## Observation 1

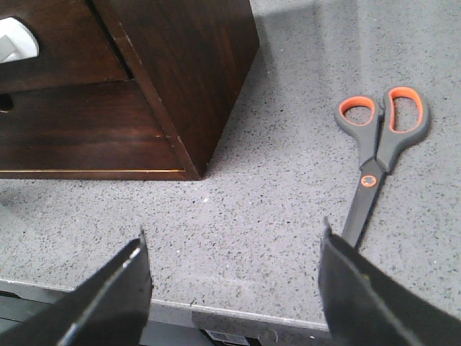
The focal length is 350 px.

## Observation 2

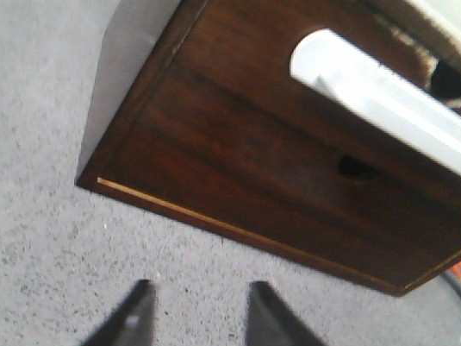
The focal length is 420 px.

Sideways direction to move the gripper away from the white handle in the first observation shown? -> right
